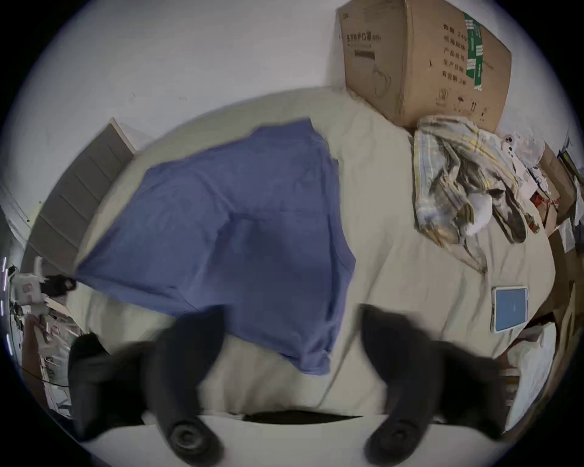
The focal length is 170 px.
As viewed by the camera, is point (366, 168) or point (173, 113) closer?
point (366, 168)

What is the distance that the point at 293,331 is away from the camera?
176 mm

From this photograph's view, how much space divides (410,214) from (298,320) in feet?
0.77

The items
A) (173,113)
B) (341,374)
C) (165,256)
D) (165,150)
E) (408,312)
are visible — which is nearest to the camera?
(341,374)

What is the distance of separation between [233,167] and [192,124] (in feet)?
2.24

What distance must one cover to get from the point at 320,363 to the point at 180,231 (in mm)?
317

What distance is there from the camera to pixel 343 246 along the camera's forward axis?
0.22 meters

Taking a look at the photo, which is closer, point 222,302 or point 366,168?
point 222,302

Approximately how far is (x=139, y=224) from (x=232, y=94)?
0.87 m

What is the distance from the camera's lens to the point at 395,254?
0.688 ft

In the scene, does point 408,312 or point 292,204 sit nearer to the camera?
point 408,312

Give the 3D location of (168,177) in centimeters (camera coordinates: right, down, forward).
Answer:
(-36.8, -16.7, 41.3)

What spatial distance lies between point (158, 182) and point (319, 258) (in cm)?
52.8

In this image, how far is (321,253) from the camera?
0.734ft

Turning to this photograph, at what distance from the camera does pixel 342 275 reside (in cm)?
19.8

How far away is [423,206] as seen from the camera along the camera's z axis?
23.1 cm

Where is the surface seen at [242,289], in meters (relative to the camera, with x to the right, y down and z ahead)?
(-0.064, 0.073, 0.213)

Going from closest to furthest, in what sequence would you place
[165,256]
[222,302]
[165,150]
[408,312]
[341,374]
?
[341,374] → [408,312] → [222,302] → [165,256] → [165,150]

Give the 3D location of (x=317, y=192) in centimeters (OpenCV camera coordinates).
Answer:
(4.3, -7.0, 28.2)

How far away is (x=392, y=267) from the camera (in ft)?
0.66

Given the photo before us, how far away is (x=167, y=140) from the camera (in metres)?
0.69

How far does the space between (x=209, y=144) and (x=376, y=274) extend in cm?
58.2

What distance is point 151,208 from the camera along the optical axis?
35.4 cm
